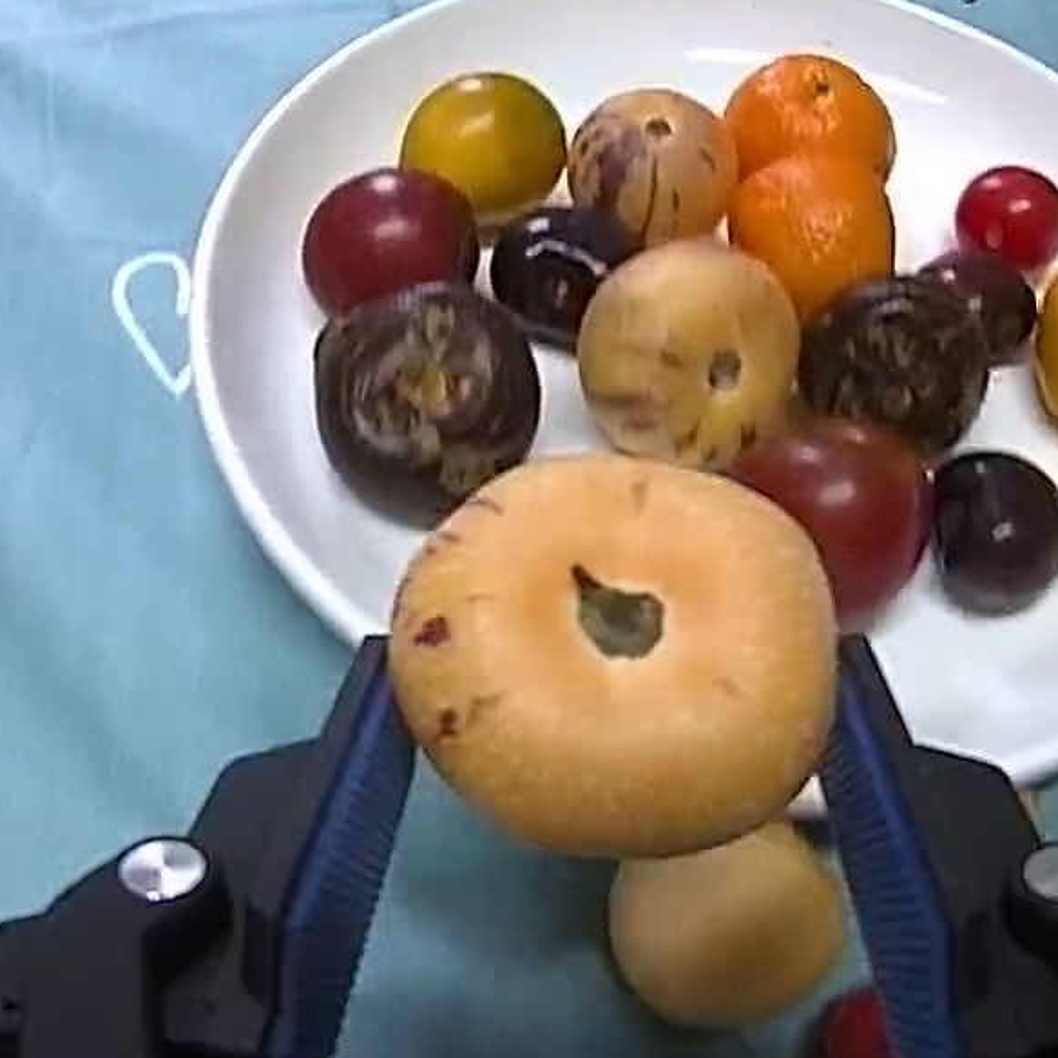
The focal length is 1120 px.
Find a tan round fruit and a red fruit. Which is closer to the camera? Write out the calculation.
Tan round fruit: pixel (605, 636), depth ≈ 10.6 cm
Red fruit: pixel (1008, 211), depth ≈ 26.9 cm
Compare the depths: 10.6 < 26.9
Closer: tan round fruit
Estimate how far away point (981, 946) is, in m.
0.07
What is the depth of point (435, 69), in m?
0.30
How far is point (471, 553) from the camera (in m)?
0.11
